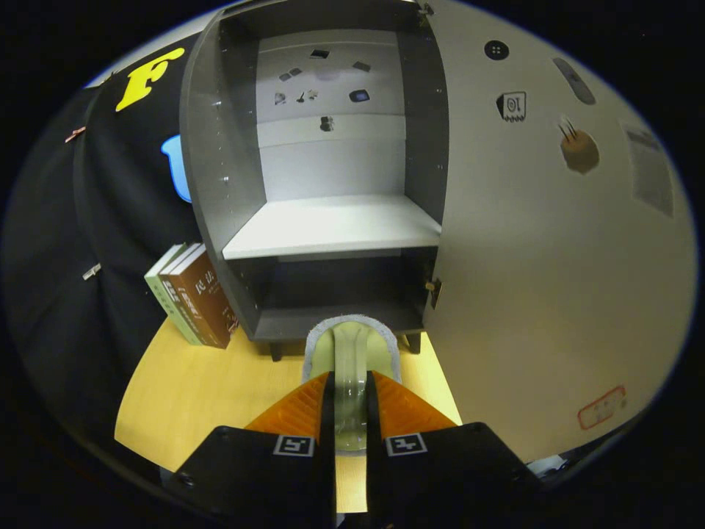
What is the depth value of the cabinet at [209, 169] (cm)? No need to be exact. Around 29 centimeters
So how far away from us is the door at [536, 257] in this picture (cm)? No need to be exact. Around 17 centimeters
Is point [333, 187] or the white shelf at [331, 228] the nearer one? The white shelf at [331, 228]
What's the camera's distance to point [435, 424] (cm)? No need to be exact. Around 8 centimeters
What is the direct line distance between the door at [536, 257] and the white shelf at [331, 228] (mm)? Around 285 millimeters
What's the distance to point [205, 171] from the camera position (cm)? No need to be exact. Around 28 centimeters
